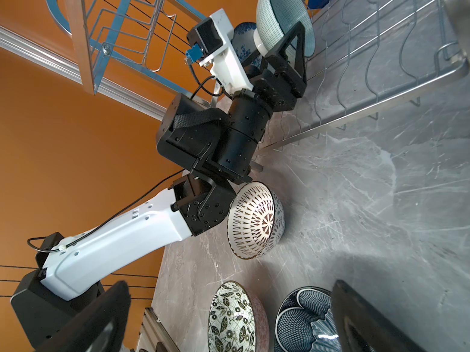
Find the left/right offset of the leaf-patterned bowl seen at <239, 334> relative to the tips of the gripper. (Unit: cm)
1.4 cm to the right.
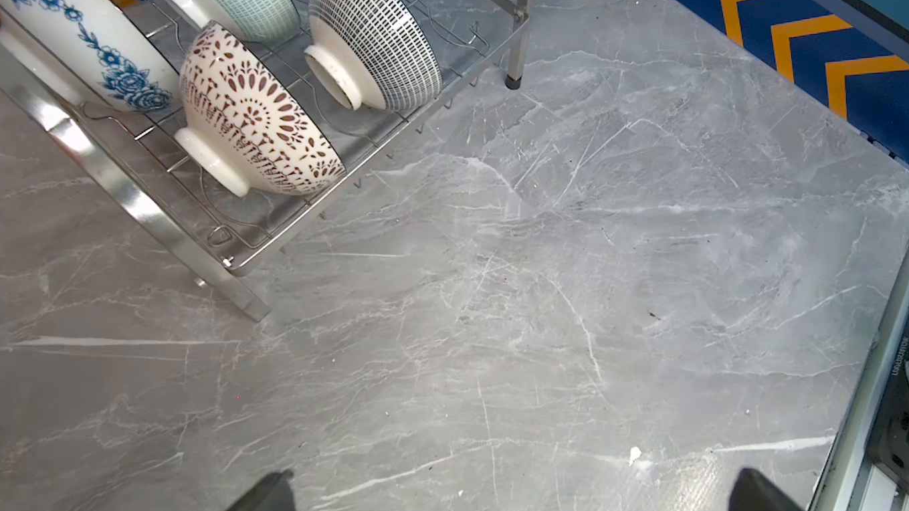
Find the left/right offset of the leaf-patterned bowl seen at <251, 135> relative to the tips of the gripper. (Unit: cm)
15.1 cm to the left.
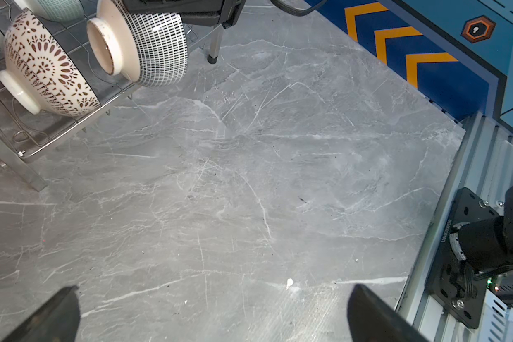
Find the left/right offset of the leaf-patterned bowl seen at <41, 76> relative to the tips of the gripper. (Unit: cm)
16.0 cm to the left.
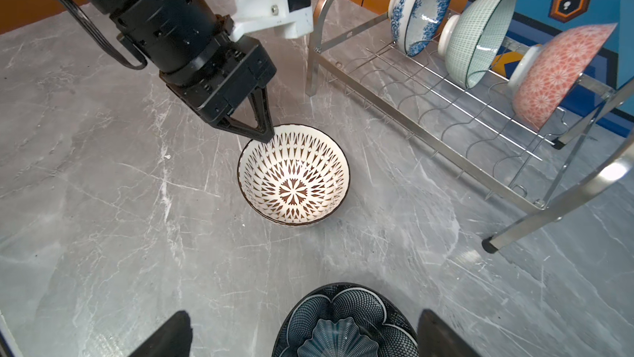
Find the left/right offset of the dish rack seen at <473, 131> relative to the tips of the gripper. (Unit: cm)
25.9 cm to the right.
